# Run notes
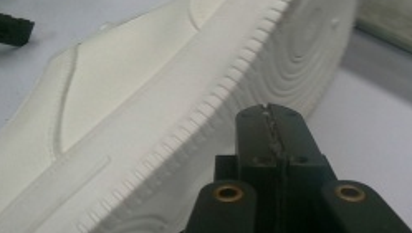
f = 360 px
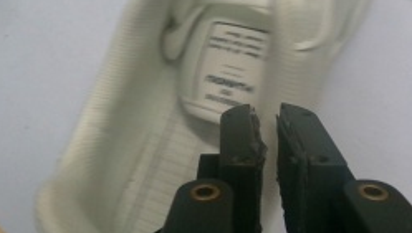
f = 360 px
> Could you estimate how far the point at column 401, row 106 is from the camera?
Looks like 19.2 cm.
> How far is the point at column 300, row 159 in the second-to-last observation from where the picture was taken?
Close to 8.1 cm.
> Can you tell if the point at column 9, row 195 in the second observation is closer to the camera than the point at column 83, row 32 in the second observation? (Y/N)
Y
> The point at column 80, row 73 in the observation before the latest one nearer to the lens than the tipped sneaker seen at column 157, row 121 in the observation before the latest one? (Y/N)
N
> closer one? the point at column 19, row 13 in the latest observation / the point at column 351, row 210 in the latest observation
The point at column 351, row 210 in the latest observation, by the look of it.
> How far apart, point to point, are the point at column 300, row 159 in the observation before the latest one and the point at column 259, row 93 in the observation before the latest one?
Roughly 9.1 cm in a straight line.
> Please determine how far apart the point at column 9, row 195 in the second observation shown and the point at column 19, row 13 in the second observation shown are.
About 13.5 cm apart.
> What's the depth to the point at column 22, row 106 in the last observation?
Roughly 23.8 cm.
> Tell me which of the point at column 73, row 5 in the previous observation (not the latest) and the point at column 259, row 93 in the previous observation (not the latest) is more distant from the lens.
The point at column 73, row 5 in the previous observation (not the latest) is deeper.
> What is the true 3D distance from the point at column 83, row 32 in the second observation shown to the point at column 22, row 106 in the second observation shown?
6.3 cm or so.
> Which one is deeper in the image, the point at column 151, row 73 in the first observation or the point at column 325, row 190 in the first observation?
Looks like the point at column 151, row 73 in the first observation.
